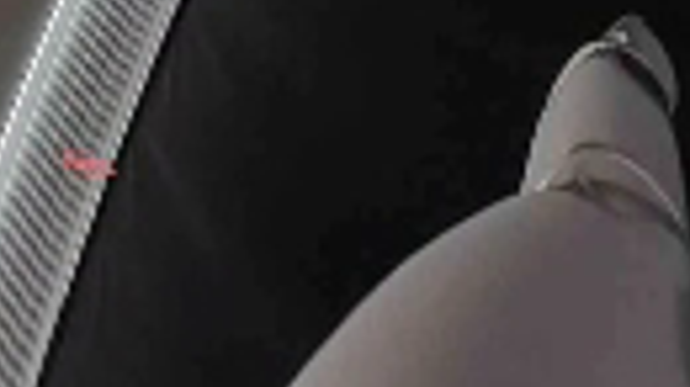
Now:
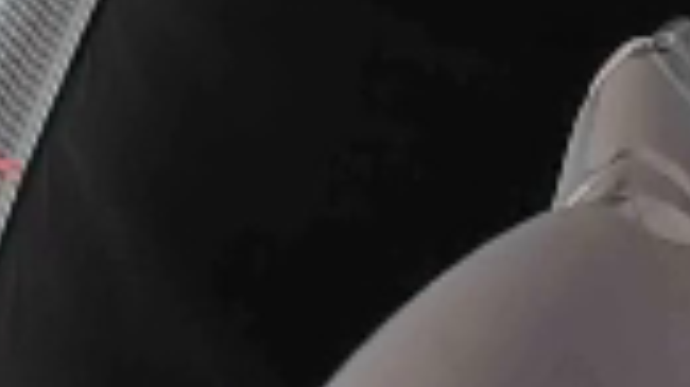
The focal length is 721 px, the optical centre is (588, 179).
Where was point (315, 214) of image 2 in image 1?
[401, 216]
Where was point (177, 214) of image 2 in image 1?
[262, 216]
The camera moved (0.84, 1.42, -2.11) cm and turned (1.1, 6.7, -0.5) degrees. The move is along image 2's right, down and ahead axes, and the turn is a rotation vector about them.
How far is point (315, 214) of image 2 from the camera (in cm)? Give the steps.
Match in image 1: (401, 216)
Lens distortion: too large to triangulate
Estimated depth ≈ 78.3 cm
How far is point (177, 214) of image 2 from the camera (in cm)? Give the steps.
Match in image 1: (262, 216)
Lens distortion: too large to triangulate
Estimated depth ≈ 85.9 cm
